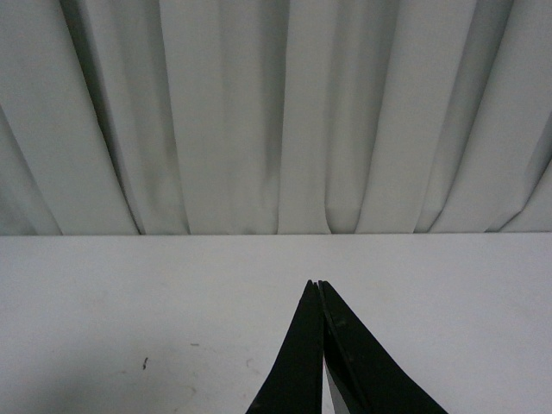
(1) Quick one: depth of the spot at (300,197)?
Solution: 0.522 m
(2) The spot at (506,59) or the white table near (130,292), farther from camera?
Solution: The white table near (130,292)
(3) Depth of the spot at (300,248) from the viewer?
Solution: 0.553 m
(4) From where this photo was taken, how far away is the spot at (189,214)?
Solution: 0.552 m
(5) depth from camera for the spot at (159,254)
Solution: 0.542 m
